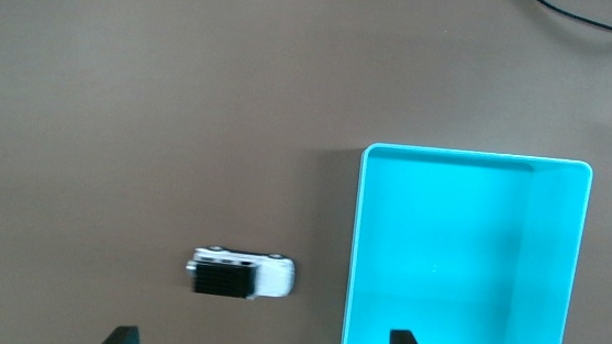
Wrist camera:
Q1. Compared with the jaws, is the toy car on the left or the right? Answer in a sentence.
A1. Measured against the claw, the toy car lies left.

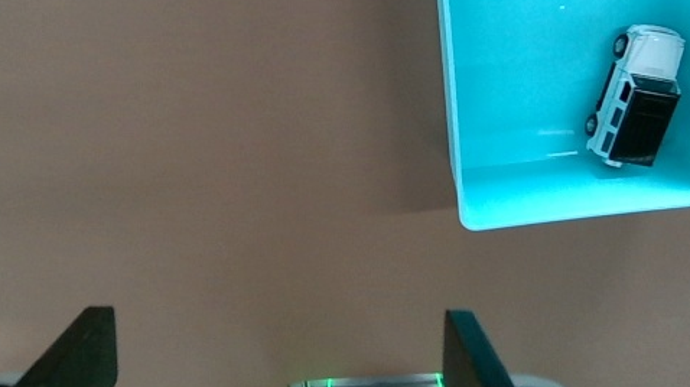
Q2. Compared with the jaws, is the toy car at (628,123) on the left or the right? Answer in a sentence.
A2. Measured against the claw, the toy car at (628,123) lies right.

